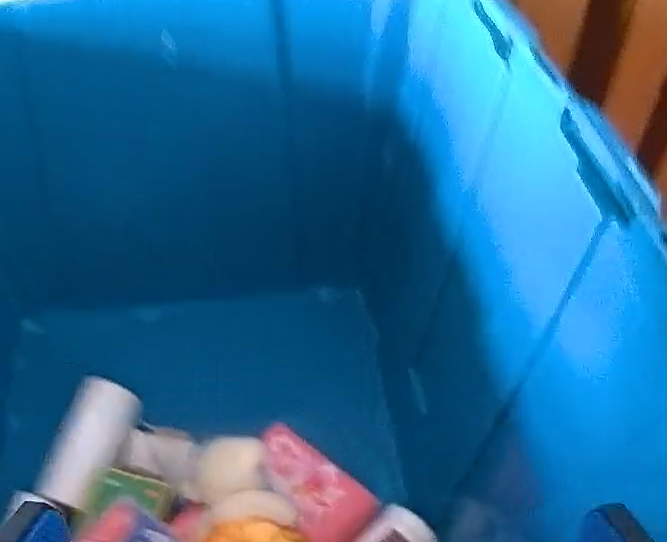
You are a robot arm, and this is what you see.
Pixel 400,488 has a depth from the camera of 17 inches.
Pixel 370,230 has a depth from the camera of 20 inches.
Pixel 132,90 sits 15 inches from the camera.
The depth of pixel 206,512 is 13 inches.
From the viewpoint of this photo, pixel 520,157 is 10 inches away.
